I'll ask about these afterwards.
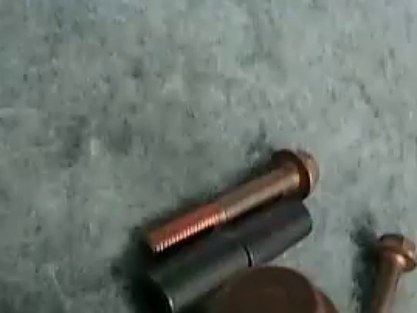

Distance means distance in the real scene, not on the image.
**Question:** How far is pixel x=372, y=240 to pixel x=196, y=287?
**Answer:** Approximately 98 mm.

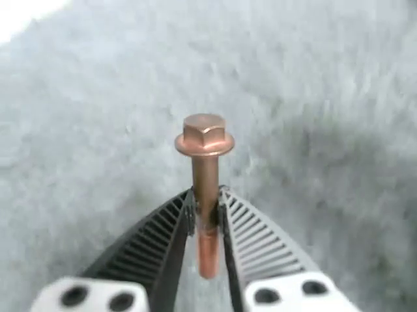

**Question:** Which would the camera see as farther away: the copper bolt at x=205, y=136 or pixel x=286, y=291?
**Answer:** The copper bolt at x=205, y=136.

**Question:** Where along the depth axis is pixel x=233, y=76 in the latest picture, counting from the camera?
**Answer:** Approximately 227 mm.

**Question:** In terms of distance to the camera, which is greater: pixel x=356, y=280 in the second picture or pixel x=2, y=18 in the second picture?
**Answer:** Pixel x=2, y=18 in the second picture.

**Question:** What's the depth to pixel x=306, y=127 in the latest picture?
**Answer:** Approximately 196 mm.

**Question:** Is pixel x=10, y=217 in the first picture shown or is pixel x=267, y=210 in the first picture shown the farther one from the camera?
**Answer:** Pixel x=267, y=210 in the first picture shown.

